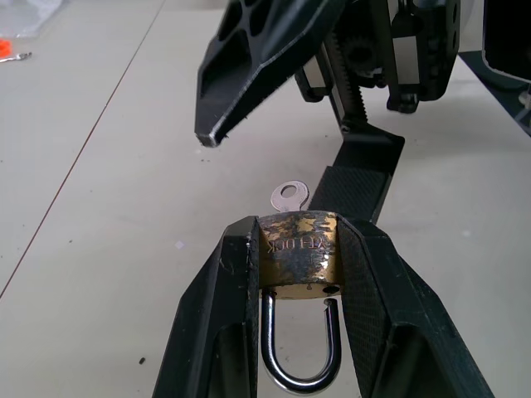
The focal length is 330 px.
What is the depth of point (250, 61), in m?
0.070
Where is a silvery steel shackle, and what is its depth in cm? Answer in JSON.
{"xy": [268, 325], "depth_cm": 8.6}
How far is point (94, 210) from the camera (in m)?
0.228
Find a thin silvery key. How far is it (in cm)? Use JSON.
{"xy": [291, 196], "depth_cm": 11.8}
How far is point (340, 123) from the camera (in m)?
0.135
